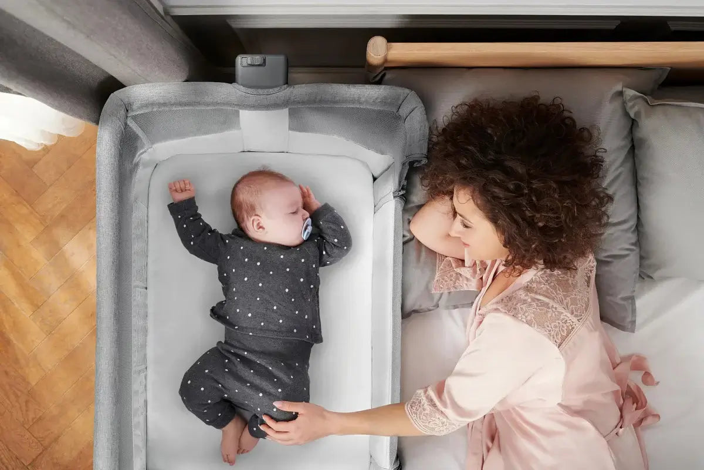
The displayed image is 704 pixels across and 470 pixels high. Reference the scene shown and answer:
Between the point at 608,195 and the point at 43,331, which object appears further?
the point at 43,331

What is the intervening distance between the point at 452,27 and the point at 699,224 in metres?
0.75

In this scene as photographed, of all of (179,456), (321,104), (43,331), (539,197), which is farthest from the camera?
(43,331)

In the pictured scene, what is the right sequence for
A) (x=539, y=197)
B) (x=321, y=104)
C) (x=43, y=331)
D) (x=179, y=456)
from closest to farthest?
(x=539, y=197)
(x=321, y=104)
(x=179, y=456)
(x=43, y=331)

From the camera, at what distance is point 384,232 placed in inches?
45.3

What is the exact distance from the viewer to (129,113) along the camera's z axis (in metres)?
1.00

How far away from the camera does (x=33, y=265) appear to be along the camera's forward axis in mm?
1469

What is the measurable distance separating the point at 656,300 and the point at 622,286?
0.57 ft

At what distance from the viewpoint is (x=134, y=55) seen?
0.88 m

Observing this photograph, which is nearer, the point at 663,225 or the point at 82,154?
the point at 663,225

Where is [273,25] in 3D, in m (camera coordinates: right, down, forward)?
(-0.20, -0.52, 1.17)

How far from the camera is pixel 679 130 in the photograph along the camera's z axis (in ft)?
3.45

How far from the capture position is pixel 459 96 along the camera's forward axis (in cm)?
107

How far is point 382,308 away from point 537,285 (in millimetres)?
387

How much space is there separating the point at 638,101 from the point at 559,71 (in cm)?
19

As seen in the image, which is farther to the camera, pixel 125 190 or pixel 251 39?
pixel 251 39

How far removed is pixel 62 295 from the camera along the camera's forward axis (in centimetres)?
147

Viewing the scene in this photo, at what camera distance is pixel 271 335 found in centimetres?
114

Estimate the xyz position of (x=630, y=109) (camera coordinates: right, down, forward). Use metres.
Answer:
(0.64, -0.29, 1.07)

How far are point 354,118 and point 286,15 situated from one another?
0.31 meters

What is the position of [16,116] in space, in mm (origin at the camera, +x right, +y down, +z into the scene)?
(-686, -242, 956)

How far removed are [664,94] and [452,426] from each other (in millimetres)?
1010

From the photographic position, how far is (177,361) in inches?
47.9
